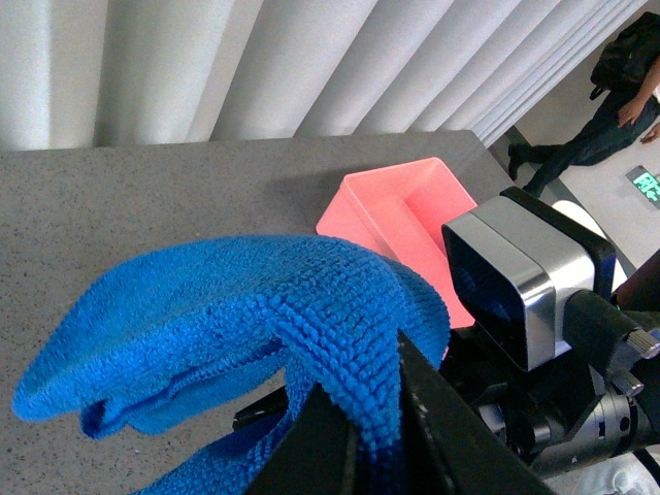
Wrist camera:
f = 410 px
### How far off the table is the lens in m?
0.404

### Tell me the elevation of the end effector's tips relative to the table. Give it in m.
0.326

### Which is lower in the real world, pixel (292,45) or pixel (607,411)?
pixel (292,45)

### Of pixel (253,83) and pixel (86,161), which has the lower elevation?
pixel (86,161)

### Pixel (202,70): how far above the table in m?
0.132

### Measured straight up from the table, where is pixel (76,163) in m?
0.000

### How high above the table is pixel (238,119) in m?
0.016

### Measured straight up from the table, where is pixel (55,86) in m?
0.094

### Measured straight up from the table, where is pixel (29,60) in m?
0.117

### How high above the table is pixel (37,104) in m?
0.066

